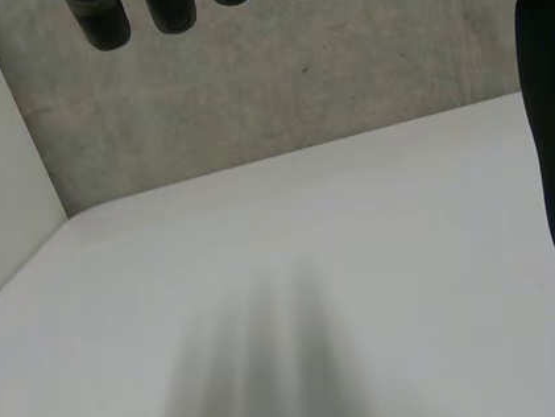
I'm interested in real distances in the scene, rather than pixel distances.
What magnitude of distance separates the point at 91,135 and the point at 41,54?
11.2 cm

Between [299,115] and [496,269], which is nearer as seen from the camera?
[496,269]

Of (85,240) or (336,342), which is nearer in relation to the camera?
(336,342)

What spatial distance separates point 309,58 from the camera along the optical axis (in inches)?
26.32

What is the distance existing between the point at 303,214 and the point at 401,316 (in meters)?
0.205

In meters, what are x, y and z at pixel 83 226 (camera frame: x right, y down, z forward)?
(-0.234, 0.021, 0.658)

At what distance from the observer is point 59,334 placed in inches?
15.80

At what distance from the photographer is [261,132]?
70.2 centimetres

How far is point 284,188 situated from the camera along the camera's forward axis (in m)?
0.574

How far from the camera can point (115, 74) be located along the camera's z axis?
2.216ft

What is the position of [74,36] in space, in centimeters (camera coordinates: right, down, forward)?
(-24.8, -21.3, 65.9)

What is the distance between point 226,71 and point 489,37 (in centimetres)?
35.4

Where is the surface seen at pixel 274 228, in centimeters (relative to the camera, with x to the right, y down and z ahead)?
(-0.1, 1.8, 46.9)

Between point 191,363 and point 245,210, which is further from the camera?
point 245,210

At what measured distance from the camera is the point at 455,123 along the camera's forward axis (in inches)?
24.56

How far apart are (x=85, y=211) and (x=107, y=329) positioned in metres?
0.366

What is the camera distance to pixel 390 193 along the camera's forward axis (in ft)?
1.535

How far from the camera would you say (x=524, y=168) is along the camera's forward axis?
1.423 feet

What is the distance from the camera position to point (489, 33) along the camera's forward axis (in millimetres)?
658

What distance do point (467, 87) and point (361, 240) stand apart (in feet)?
1.305

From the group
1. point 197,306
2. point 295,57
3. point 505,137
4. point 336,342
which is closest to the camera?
point 336,342

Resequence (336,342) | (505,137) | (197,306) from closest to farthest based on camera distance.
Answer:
(336,342) → (197,306) → (505,137)

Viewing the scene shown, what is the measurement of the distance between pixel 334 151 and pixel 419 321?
39.9 cm
